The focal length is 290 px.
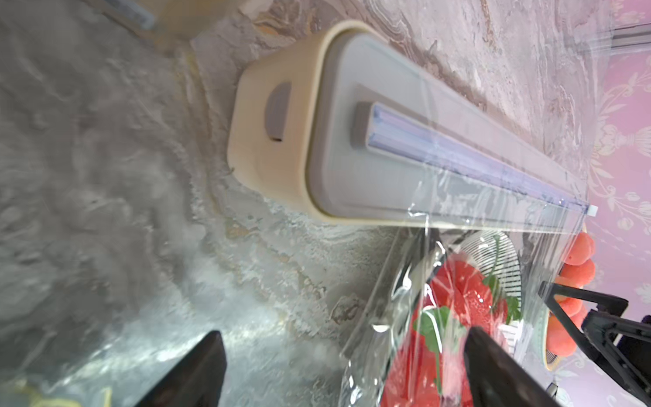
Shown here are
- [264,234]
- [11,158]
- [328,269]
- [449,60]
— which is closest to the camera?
[11,158]

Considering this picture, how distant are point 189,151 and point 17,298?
6.0cm

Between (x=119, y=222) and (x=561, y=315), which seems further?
(x=561, y=315)

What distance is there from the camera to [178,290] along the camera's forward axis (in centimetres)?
12.0

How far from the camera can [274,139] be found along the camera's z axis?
0.283 feet

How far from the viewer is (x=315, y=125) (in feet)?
0.248

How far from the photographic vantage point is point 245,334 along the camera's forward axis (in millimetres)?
141

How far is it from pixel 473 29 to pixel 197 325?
0.258 meters

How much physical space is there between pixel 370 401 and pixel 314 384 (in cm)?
3.9

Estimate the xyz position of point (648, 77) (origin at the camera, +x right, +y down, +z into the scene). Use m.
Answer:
(0.673, -0.246, 0.544)

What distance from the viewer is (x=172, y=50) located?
10.1cm

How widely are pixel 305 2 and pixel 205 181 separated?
8.6cm

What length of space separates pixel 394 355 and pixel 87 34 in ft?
0.556

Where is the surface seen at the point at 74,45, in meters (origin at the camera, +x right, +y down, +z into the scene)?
(-0.073, -0.043, 0.087)

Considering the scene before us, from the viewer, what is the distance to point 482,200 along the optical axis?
0.133 metres

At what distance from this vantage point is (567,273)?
0.424 m

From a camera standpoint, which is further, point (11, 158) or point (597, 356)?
point (597, 356)

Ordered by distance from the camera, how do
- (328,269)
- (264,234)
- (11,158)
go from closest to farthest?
(11,158) → (264,234) → (328,269)

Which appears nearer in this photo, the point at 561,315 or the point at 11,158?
the point at 11,158

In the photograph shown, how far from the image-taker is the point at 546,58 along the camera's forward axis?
0.322 metres

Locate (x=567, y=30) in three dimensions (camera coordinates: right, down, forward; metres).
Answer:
(0.327, -0.218, 0.355)

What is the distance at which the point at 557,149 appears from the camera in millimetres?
403

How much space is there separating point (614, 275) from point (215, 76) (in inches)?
32.55
